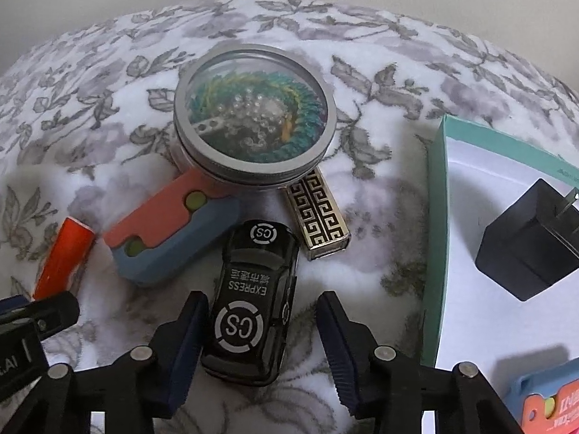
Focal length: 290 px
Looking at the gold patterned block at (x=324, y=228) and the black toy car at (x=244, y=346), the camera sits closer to the black toy car.
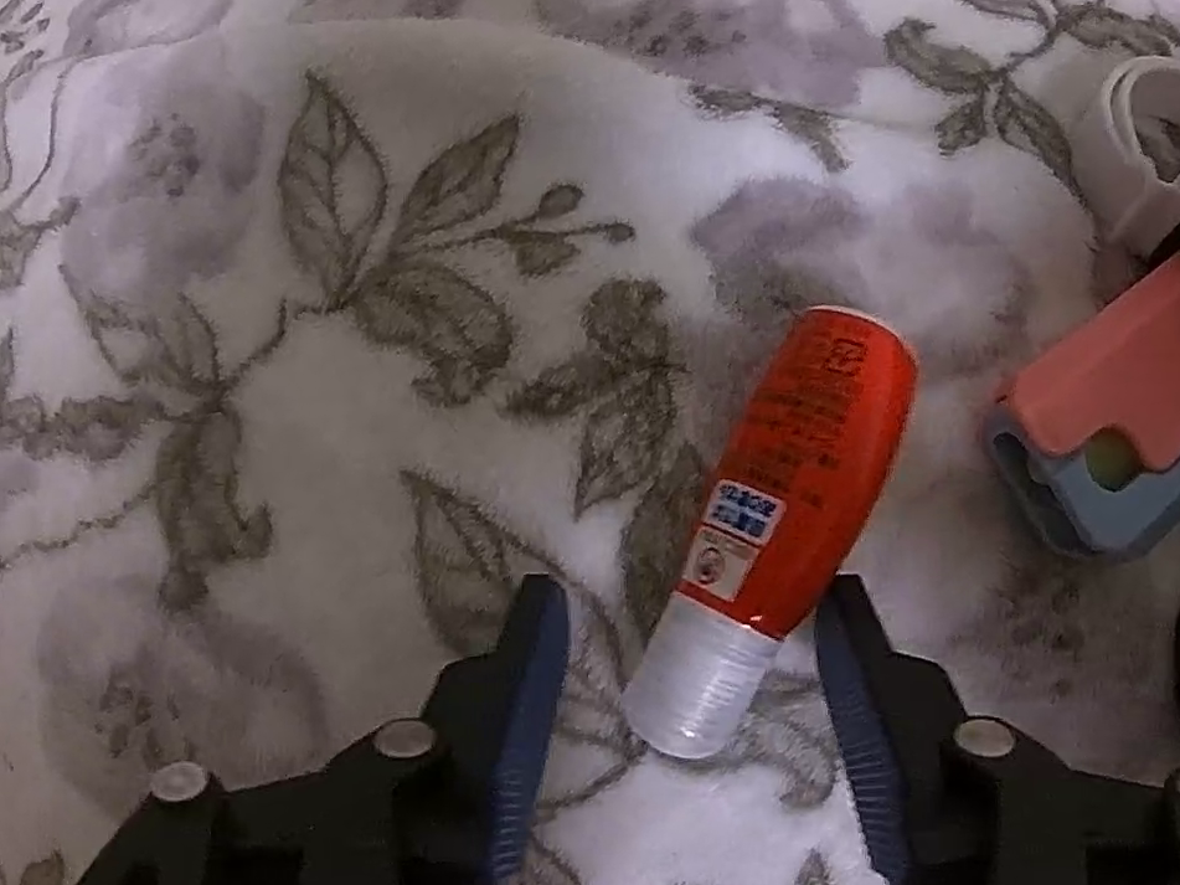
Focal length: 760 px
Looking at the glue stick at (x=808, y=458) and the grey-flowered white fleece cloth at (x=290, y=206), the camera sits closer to the glue stick.
